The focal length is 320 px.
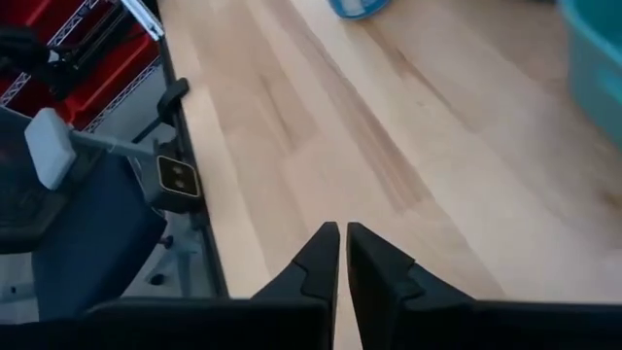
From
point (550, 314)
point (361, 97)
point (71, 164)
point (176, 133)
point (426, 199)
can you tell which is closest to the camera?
point (550, 314)

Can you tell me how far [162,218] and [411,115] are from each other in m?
0.862

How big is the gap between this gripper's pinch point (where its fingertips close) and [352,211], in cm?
13.0

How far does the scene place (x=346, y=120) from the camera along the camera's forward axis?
26.7cm

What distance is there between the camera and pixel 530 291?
169 millimetres

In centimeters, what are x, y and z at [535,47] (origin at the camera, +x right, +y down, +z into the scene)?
(15.0, -8.7, 20.9)

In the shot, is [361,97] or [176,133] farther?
[176,133]

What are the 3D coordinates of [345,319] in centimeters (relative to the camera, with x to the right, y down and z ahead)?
(2.3, 9.7, 21.4)

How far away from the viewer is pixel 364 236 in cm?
9.0

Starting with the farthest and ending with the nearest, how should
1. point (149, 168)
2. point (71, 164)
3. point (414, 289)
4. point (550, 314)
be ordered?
point (71, 164) > point (149, 168) > point (414, 289) > point (550, 314)

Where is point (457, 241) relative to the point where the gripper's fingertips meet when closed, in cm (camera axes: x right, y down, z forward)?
(8.0, 2.2, 8.6)

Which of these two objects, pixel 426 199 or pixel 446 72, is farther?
pixel 446 72

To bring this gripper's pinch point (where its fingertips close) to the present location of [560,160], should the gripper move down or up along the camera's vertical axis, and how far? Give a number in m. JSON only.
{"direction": "up", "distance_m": 0.028}

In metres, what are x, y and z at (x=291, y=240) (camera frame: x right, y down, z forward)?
(-0.017, 0.051, 0.256)

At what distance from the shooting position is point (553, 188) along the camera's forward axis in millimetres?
179

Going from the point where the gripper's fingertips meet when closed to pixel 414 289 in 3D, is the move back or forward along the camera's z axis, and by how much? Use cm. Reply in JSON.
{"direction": "back", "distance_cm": 4.8}

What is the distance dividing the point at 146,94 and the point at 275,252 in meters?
2.010

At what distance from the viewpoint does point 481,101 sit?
0.215 metres

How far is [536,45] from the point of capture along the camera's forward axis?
20.9 cm

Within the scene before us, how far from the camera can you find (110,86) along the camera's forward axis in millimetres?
1677

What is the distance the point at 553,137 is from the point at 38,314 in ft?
4.506

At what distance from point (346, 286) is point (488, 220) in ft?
0.335

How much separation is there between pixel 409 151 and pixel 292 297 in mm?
192

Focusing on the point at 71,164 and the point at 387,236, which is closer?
the point at 387,236

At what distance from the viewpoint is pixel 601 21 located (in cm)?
16.9

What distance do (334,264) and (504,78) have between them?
0.679ft

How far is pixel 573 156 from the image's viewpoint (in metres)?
0.179
